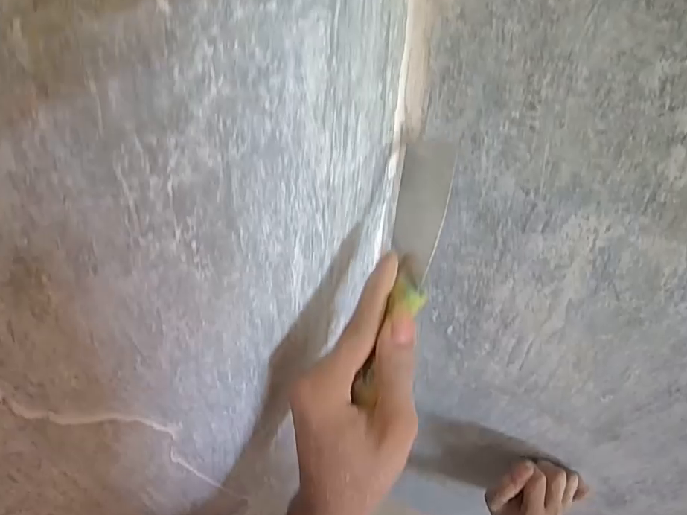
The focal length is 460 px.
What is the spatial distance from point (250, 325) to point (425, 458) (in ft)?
1.271

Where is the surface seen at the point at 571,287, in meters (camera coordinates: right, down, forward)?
(0.144, 0.017, 0.263)

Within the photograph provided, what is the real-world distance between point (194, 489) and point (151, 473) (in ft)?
0.220

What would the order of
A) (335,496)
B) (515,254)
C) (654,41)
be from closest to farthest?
(654,41) → (335,496) → (515,254)

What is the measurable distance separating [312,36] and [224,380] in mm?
168

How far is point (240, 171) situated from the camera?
6.41 inches

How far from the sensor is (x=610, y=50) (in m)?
0.170

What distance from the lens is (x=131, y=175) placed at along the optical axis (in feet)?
0.394

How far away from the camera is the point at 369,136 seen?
239mm

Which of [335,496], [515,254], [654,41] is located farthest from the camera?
[515,254]

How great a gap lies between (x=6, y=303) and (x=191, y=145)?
7.4 centimetres

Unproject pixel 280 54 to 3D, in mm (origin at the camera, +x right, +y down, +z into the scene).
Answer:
(-21, -72, 151)

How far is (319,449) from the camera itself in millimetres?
233

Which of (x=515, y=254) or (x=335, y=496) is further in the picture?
(x=515, y=254)

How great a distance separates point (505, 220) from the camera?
26.2 centimetres

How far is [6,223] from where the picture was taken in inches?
3.49

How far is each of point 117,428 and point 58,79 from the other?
136 mm

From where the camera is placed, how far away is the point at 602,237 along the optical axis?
0.232 metres

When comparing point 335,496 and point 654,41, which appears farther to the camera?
point 335,496

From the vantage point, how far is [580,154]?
0.211 metres

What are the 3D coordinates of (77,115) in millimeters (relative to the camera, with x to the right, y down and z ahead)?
(-64, -36, 95)

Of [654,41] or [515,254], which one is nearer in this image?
[654,41]

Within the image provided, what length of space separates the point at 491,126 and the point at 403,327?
119 mm
